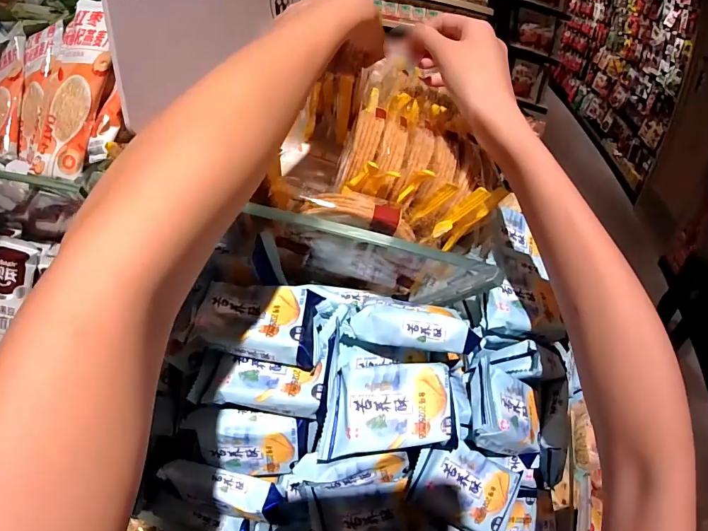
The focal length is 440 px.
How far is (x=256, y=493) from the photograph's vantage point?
23.6 cm

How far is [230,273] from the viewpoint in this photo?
0.287m

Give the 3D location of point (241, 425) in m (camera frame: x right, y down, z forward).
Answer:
(-0.067, 0.100, 0.252)

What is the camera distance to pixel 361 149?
0.947 ft

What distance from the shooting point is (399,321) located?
9.92 inches

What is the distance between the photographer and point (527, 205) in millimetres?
247

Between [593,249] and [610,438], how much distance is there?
0.103 m

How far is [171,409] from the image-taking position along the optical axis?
265 mm

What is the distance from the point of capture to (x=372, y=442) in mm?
232

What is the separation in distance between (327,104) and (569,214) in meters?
0.244

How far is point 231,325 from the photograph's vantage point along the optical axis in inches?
9.57

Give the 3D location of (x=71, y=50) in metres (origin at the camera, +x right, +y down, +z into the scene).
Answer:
(-0.210, -0.174, 0.256)

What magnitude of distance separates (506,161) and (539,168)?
23 millimetres

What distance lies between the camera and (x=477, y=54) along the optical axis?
0.260m

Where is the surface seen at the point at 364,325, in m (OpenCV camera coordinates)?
(0.006, 0.035, 0.252)

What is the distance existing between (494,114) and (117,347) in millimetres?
239
